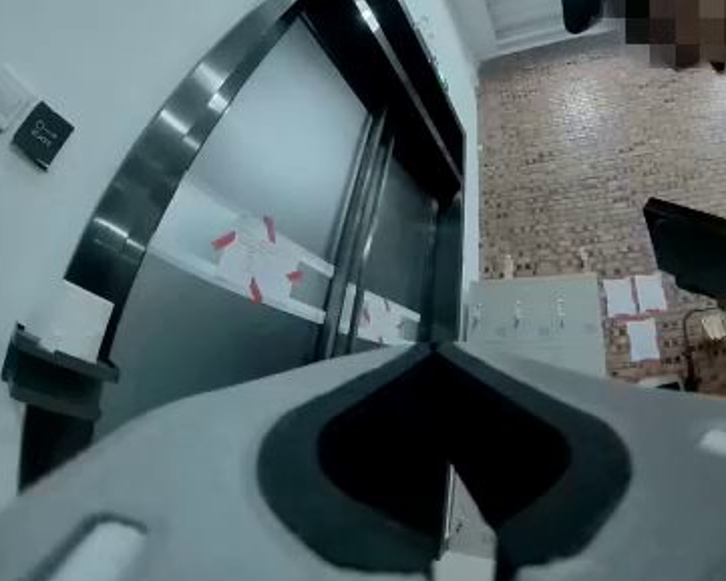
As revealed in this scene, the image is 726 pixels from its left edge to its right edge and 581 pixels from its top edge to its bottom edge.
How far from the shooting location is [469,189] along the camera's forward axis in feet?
8.35

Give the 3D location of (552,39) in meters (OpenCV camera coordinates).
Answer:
(2.748, -3.715, 2.911)

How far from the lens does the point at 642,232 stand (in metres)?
1.81

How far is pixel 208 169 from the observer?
0.88 meters

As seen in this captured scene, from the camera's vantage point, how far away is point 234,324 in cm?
98.7

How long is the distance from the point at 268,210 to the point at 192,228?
11.70 inches

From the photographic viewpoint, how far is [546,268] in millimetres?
2264

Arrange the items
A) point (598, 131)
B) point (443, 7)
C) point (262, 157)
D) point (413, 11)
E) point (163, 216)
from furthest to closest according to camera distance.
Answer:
1. point (443, 7)
2. point (598, 131)
3. point (413, 11)
4. point (262, 157)
5. point (163, 216)

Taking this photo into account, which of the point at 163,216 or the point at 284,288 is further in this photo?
the point at 284,288

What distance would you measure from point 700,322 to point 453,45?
386.9cm

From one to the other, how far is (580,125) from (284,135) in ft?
10.20

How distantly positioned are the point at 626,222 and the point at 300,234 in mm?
2568

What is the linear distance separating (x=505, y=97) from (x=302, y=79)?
3.23m

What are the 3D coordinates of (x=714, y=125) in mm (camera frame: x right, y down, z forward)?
(3446, -1396, 1416)

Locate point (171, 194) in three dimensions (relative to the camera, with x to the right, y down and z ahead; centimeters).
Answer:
(-54.2, -23.4, 78.7)

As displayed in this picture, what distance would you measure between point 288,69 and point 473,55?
414.5cm

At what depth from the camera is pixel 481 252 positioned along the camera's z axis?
2654 millimetres

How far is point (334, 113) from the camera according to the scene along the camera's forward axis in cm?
134.5

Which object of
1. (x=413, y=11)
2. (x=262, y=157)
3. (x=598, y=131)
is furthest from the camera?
(x=598, y=131)

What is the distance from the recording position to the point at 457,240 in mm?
2241

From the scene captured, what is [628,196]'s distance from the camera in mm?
1937

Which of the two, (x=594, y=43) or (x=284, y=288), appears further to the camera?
(x=594, y=43)

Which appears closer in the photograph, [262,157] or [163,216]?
[163,216]
